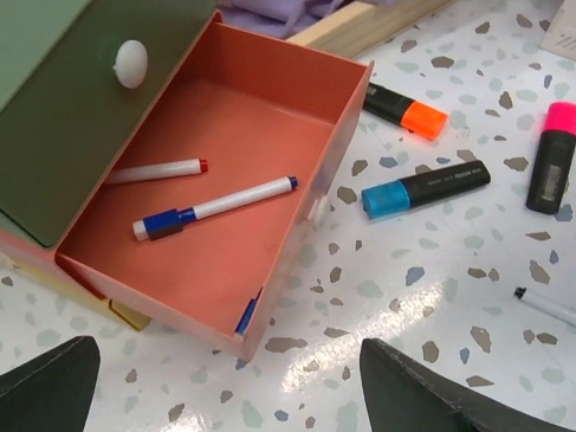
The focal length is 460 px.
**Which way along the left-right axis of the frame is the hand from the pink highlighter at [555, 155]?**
left

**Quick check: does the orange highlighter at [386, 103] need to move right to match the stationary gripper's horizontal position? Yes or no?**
no

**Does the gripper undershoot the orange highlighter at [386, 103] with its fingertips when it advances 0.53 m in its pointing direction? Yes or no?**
no

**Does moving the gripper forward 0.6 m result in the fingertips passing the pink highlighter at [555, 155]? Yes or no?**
yes

